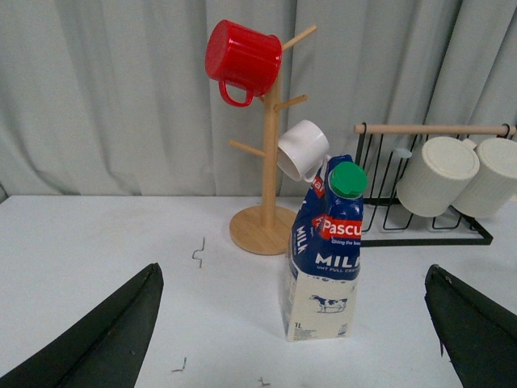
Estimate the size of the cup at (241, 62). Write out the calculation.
Actual span ≈ 8.5 cm
Endpoints: (228, 103), (252, 30)
Apparent span = √((252 − 228)² + (103 − 30)²) = 77 px
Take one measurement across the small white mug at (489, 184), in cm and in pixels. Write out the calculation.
Actual span ≈ 11.8 cm
Endpoints: (476, 217), (509, 140)
Apparent span = √((509 − 476)² + (217 − 140)²) = 84 px
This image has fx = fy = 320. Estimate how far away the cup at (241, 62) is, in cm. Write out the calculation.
Depth = focal length × actual span ÷ apparent span = 320 × 8.5 ÷ 77 = 35.3 cm
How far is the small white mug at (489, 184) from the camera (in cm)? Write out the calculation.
Depth = focal length × actual span ÷ apparent span = 320 × 11.8 ÷ 84 = 45.0 cm
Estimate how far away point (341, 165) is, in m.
0.272
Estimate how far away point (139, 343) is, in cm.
8.5
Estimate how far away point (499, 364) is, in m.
0.073
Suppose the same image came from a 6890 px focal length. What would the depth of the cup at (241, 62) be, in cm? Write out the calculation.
Depth = focal length × actual span ÷ apparent span = 6890 × 8.5 ÷ 77 = 760.6 cm
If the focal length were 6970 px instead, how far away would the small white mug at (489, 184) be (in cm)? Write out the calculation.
Depth = focal length × actual span ÷ apparent span = 6970 × 11.8 ÷ 84 = 979.1 cm
